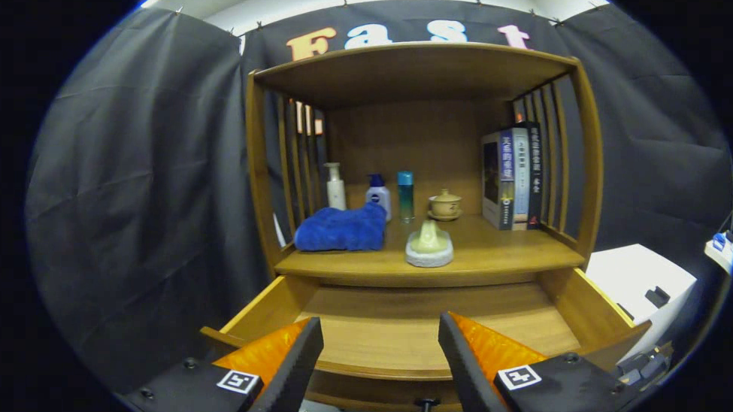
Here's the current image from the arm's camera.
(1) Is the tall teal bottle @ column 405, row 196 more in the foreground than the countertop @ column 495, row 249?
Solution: no
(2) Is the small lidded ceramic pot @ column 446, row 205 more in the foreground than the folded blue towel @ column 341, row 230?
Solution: no
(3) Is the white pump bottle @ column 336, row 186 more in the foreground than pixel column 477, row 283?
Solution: no
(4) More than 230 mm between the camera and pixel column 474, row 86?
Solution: yes
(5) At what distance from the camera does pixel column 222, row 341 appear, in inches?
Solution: 8.3 in
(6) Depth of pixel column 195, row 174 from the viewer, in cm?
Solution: 86.5 cm
